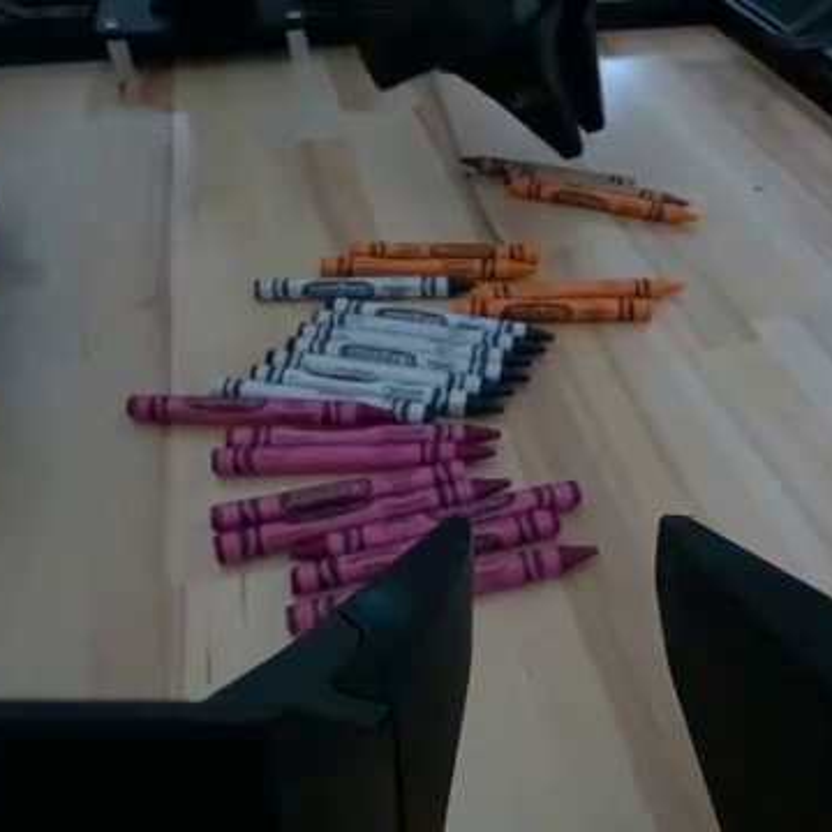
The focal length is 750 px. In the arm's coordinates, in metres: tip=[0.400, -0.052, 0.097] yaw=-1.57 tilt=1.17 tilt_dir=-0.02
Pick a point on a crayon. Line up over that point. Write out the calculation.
Crayon: pixel (338, 495)
Going straight down, the gripper lands at: (513, 804)
Error right in the picture ≈ -0.053 m
Error up in the picture ≈ 0.086 m
Picture right, in the arm's axes = (cos(yaw), sin(yaw)) = (cos(-1.57), sin(-1.57)) = (0.001, -1.000)
Picture up, in the arm's axes = (-sin(yaw), cos(yaw)) = (1.000, 0.001)
Move = error right × picture right + error up × picture up = -0.053 × (0.001, -1.000) + 0.086 × (1.000, 0.001) = (0.086, 0.053) m
Goal = tip + move = (0.400, -0.052) + (0.086, 0.053) = (0.486, 0.001) m
Length of the move = √(0.086² + 0.053²) = 0.101 m
Lined up already (within 0.02 m)? 0.101 ≥ 0.02, so no
